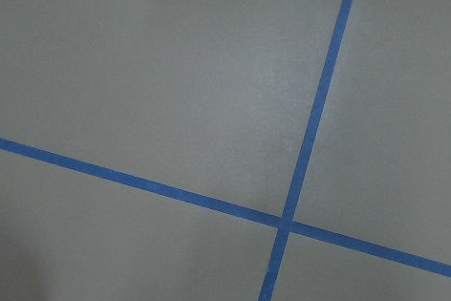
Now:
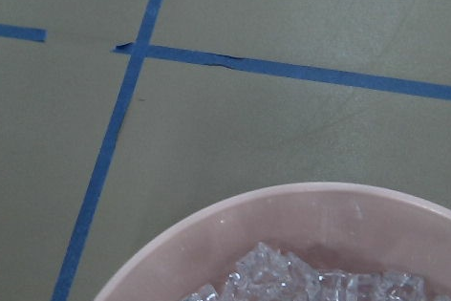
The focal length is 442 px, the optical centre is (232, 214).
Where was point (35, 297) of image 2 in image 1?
out of view
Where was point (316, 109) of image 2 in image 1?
out of view
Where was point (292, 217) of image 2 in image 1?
out of view
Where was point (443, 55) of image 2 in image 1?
[78, 137]
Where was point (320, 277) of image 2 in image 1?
out of view
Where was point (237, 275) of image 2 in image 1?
out of view
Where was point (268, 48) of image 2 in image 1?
out of view
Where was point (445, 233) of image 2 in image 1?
out of view
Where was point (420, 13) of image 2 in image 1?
[73, 104]
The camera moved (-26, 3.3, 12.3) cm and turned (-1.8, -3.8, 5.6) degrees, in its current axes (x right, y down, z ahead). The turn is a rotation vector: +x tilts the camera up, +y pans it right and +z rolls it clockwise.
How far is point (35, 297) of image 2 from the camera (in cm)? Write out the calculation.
Same point in image 1: out of view, so can't triangulate
Depth ≈ 26.8 cm
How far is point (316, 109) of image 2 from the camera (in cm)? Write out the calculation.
Same point in image 1: out of view, so can't triangulate
Depth ≈ 28.6 cm
